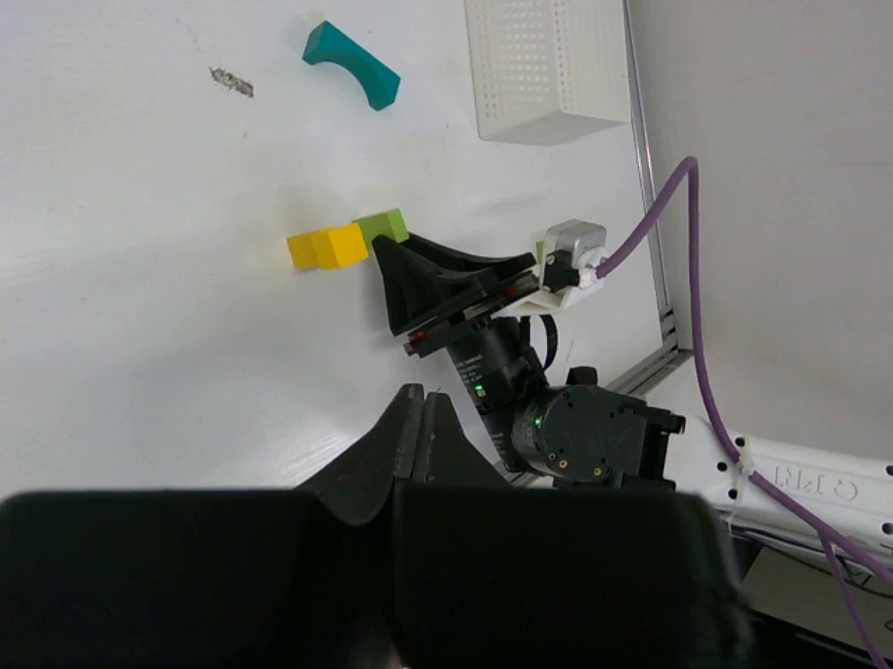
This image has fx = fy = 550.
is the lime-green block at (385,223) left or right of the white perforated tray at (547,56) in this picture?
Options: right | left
left
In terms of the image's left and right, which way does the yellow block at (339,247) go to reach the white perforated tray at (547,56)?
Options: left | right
right
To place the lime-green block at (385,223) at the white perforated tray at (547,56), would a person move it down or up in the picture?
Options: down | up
up
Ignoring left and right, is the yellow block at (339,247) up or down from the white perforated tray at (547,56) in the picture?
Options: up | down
down
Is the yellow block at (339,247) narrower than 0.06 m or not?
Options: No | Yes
Yes
